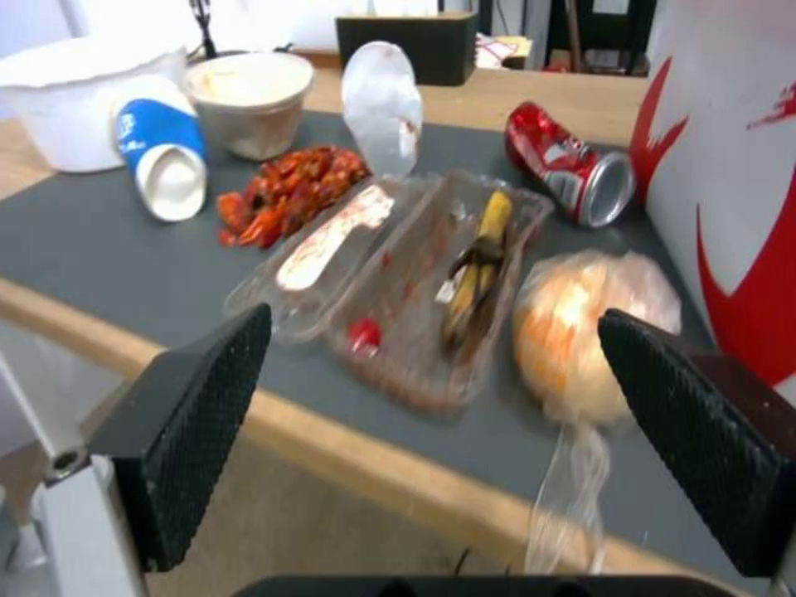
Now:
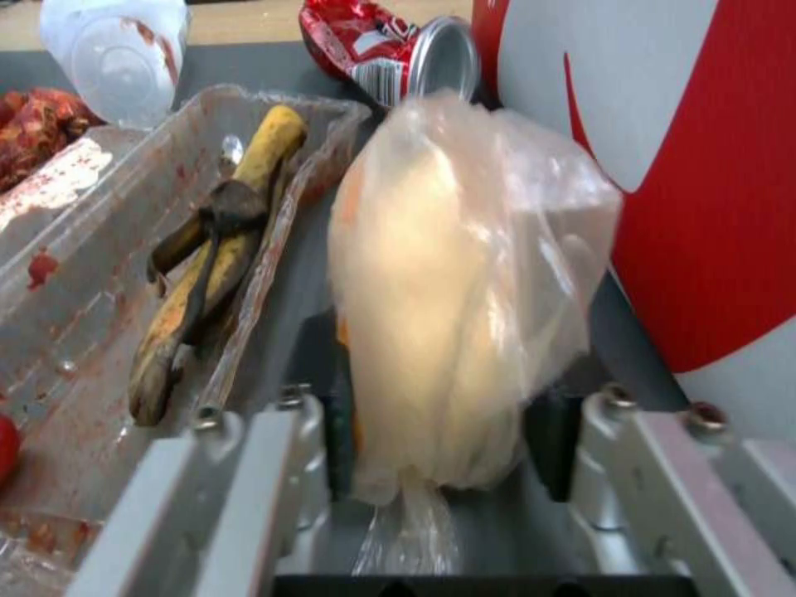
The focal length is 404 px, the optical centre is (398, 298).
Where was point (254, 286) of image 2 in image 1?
[503, 294]
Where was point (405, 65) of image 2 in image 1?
[583, 180]
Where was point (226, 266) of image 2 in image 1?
[485, 279]
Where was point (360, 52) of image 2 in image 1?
[548, 161]
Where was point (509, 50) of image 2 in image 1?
[659, 183]
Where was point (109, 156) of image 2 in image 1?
[392, 200]
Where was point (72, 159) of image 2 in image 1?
[372, 198]
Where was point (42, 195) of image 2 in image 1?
[364, 217]
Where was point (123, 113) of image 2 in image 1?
[388, 171]
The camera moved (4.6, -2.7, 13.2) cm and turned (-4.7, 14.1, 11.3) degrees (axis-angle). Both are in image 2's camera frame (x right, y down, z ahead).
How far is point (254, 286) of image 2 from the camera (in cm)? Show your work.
In image 1: (503, 294)
Lens distortion: small
Without the rotation = (503, 294) rotated by (4.7, -14.1, -11.3) degrees = (396, 251)
Shift in x = 396 - 254 = 142 px
Pixels from centre = 396 - 398 = -2 px
Depth = (focal length · move right - pixels from centre · move ahead) / shift = (404 · 4.6 - (-2) · 13.2) / 142 = (1858.4 - (-26.4)) / 142 = 1884.8 / 142 = 13.3 cm
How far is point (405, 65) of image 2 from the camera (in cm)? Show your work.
In image 1: (583, 180)
Lens distortion: small, but non-square pixels can throw off triangulation
Depth ≈ 21.3 cm
